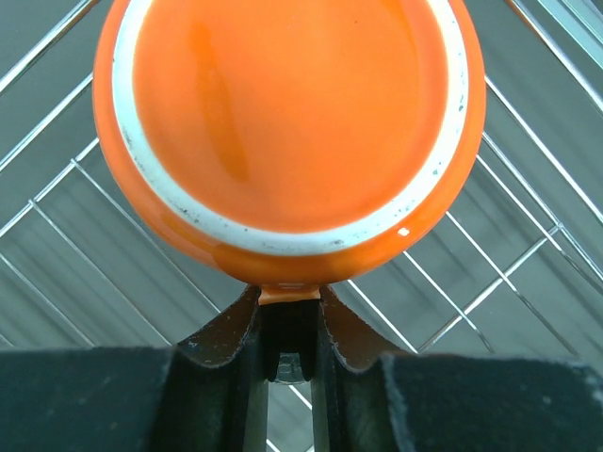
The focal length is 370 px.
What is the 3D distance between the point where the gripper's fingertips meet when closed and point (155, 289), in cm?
10.4

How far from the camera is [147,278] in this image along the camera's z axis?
21.3 centimetres

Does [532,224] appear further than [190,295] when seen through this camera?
Yes

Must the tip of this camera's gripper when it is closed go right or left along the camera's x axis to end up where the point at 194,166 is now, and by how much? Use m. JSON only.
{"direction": "left", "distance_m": 0.026}

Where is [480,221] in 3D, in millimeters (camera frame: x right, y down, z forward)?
(106, -4, 217)

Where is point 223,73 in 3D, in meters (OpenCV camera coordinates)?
(-0.022, -0.045, 0.106)

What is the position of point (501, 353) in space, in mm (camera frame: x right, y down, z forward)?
(39, 24, 71)

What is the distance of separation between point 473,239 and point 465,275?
22 mm

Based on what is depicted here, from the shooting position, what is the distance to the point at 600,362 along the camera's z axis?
0.739 ft

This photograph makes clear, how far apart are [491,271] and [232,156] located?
7.14 inches

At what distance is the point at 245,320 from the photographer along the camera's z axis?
0.099 meters

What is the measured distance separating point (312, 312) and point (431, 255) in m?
0.126

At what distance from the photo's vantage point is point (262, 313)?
114mm

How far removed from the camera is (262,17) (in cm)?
10.6

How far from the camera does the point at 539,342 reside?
0.732ft

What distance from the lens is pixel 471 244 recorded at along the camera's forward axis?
0.715ft

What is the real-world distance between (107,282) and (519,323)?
246 mm

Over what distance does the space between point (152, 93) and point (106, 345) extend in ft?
0.220

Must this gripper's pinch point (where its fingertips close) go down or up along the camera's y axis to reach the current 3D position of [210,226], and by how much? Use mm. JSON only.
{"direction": "up", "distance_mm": 21}

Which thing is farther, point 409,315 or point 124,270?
point 124,270

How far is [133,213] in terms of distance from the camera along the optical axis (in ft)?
0.691

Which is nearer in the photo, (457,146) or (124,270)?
(457,146)

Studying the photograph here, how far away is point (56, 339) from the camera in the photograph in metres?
0.213

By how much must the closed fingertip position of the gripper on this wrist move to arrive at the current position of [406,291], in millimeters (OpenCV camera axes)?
(66, 17, 69)

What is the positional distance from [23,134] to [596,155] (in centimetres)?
33.2
